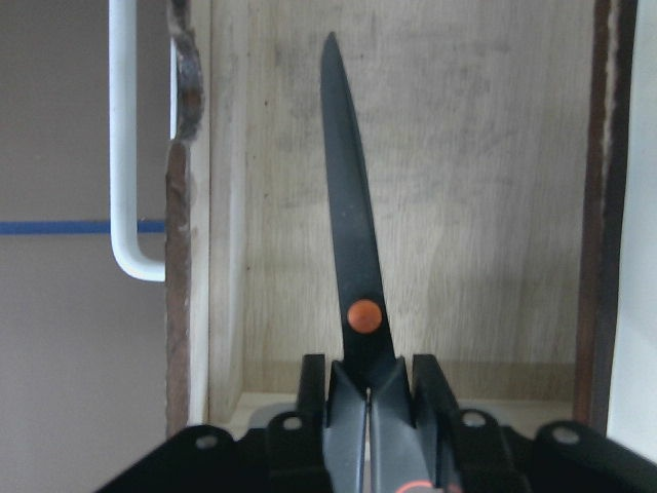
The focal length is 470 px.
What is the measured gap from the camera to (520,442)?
0.11 m

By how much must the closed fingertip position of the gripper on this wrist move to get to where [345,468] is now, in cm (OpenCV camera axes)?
(-0.8, 1.0, -1.4)

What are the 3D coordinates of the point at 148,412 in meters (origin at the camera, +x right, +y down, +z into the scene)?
(-0.141, 0.127, 0.362)

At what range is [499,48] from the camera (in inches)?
9.24

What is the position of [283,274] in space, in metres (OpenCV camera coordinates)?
(-0.025, 0.015, 0.240)

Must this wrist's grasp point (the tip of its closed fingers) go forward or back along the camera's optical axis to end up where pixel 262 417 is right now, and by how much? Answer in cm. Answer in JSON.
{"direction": "forward", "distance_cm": 4.5}

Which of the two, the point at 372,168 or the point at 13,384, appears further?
the point at 13,384

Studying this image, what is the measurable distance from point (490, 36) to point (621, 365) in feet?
0.54

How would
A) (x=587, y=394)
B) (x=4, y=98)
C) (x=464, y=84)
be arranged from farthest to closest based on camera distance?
(x=4, y=98) > (x=464, y=84) > (x=587, y=394)

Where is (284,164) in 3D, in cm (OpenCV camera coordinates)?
(-2.4, -4.0, 23.4)

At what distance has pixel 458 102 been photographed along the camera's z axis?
23.6 cm

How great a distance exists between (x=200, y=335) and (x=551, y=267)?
7.06 inches

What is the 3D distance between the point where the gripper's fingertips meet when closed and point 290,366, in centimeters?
9.1

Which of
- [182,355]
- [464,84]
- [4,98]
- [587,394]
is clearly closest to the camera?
[182,355]

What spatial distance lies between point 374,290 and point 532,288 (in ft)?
0.46

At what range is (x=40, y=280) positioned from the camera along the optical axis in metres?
0.35

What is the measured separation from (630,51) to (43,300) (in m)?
0.39

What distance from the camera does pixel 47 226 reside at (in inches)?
13.59

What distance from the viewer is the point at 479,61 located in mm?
235

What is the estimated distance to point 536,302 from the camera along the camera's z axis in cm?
25.1

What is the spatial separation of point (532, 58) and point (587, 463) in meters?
0.20

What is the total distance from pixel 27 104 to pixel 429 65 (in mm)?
288

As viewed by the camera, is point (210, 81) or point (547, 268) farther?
point (547, 268)

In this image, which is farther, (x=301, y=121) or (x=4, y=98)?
(x=4, y=98)

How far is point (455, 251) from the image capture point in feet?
0.80

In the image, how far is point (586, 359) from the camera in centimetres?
21.3

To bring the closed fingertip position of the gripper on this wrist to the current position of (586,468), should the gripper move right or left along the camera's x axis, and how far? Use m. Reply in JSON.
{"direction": "right", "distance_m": 0.040}
